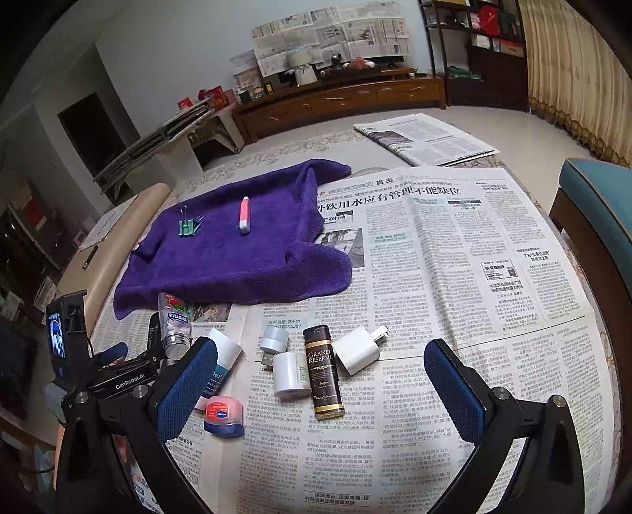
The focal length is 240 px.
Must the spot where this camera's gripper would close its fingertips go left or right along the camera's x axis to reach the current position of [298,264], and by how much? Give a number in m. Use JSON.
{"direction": "left", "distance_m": 0.021}

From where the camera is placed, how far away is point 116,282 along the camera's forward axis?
1.255ft

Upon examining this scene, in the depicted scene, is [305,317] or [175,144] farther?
[175,144]

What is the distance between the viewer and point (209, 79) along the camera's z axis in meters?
1.696

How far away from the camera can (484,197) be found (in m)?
0.259

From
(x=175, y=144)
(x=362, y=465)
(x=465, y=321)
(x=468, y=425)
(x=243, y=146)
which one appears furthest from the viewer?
(x=243, y=146)

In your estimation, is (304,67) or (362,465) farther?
(304,67)

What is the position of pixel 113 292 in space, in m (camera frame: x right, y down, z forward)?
(-0.424, 0.046, 0.363)

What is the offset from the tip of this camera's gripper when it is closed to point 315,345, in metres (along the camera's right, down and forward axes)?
(-0.006, 0.025, 0.065)

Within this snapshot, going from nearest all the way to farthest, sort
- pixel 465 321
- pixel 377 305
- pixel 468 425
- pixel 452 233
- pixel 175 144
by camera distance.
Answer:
pixel 468 425
pixel 465 321
pixel 377 305
pixel 452 233
pixel 175 144

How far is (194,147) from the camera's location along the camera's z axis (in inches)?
71.65

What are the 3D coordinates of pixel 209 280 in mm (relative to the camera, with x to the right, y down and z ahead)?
(-117, 11, 238)

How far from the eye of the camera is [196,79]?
167.2cm

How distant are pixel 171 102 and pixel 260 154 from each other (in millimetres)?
2512

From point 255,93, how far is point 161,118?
51.74 inches

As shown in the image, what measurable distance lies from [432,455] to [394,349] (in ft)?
0.305

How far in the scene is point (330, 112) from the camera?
5.627 feet

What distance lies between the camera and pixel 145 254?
1.158ft

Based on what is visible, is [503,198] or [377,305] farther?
[503,198]

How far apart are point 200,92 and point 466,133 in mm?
2502

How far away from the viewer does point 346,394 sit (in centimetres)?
17.1

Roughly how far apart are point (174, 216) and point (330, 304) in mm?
376

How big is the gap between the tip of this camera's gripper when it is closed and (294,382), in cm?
5.8

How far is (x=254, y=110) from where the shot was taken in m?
1.705

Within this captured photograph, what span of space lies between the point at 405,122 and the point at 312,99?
1591 mm

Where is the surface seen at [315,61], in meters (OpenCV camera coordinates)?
(-0.045, -1.694, 1.445)

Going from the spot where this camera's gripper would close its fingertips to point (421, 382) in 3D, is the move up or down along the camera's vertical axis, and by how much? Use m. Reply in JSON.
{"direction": "down", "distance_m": 0.049}
